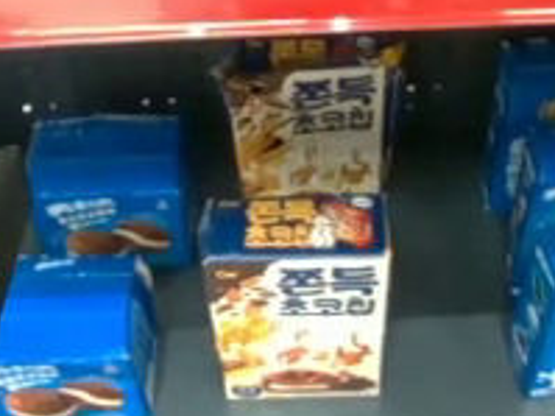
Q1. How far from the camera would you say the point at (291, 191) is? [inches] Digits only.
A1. 25.8

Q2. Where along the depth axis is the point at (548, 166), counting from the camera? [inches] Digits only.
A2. 22.3

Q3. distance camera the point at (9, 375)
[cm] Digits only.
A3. 54.6

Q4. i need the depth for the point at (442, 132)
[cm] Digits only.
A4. 75.5

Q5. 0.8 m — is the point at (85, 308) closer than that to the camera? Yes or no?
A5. Yes.

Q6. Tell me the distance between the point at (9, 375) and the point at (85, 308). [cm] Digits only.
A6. 6.1

